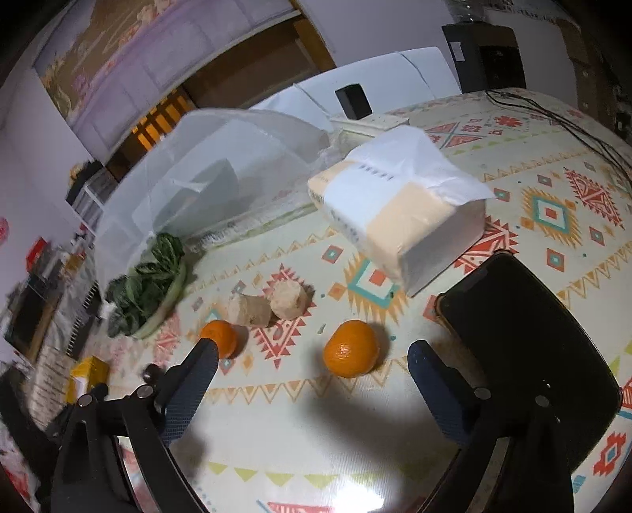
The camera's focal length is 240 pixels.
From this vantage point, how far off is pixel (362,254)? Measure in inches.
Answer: 8.5 in
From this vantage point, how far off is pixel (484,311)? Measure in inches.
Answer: 4.8 in
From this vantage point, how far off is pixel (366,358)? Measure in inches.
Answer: 5.1 in
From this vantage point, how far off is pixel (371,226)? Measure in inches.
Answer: 6.0 in
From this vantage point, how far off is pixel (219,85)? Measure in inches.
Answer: 38.2 in
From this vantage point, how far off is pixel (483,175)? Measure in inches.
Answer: 7.9 in
